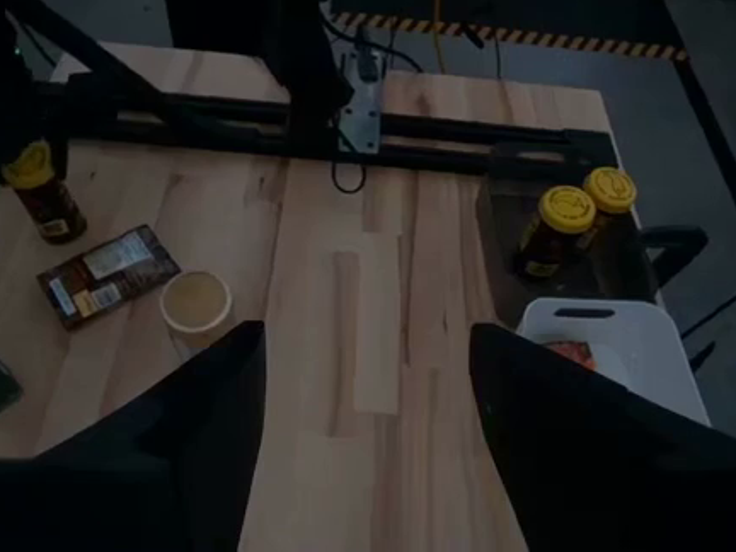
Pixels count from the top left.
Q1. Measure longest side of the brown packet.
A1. Approx. 12.4 centimetres

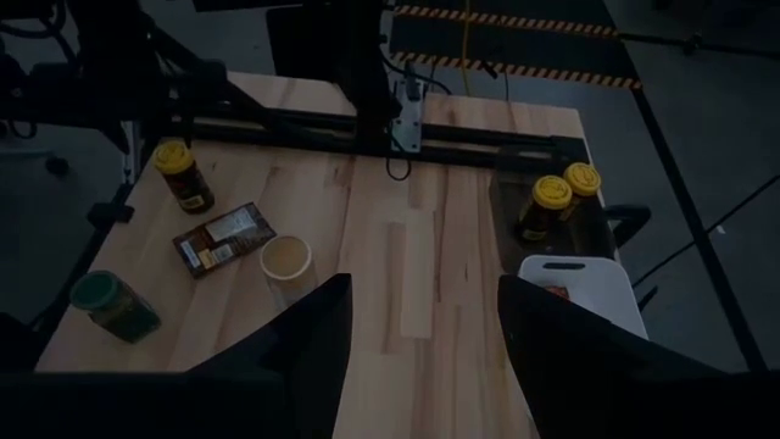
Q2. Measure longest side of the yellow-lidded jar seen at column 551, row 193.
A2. Approx. 10.3 centimetres

